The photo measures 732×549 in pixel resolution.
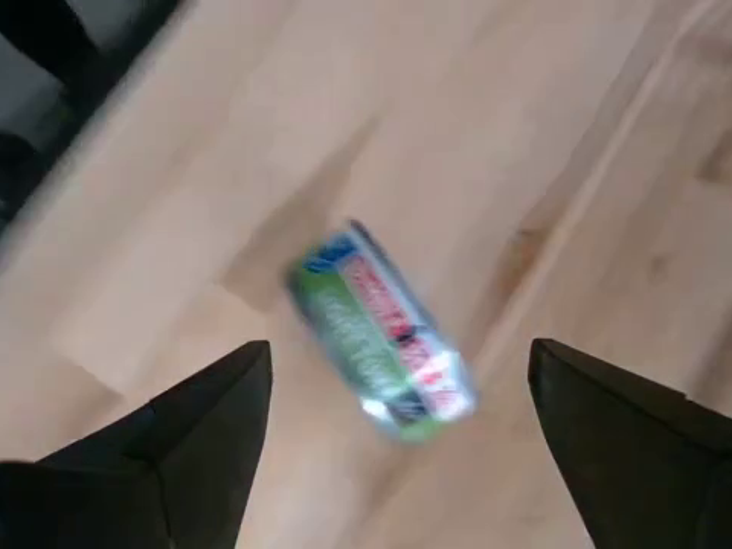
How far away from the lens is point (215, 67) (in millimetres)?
257

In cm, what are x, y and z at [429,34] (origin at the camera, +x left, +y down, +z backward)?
(-3.3, -12.5, -25.7)

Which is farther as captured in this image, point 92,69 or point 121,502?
point 92,69

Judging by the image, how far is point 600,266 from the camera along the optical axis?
236mm

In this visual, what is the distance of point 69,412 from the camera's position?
0.231 m

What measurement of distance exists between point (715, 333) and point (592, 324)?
0.188 ft

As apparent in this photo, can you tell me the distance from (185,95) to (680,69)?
10.02 inches

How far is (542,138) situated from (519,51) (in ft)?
0.159

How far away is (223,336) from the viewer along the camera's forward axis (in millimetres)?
235

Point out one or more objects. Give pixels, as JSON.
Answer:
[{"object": "tin", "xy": [383, 354]}]

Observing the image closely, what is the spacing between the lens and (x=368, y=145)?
0.248 meters

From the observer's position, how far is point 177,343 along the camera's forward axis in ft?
0.772

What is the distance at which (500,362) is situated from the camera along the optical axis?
0.231 meters

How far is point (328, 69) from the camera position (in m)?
0.255

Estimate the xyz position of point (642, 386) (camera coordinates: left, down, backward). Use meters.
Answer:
(-0.045, 0.018, -0.081)

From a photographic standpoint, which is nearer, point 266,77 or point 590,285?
point 590,285

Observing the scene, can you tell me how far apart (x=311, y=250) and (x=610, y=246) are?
0.144m
